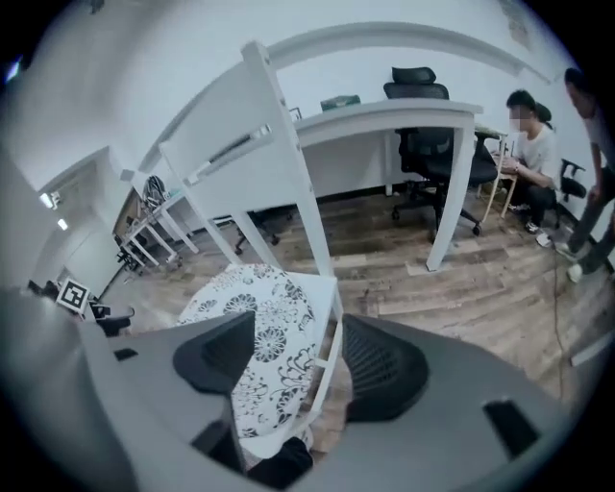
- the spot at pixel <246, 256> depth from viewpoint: 124.6 cm
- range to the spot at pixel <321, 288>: 32.0 cm
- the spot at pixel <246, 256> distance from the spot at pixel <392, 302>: 115.4 cm
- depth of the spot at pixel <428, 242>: 78.3 cm
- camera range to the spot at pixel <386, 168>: 116.2 cm
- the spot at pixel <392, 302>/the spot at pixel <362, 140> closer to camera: The spot at pixel <392, 302>
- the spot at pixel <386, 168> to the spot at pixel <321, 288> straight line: 137.0 cm
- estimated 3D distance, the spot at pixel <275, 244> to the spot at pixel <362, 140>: 118.0 cm
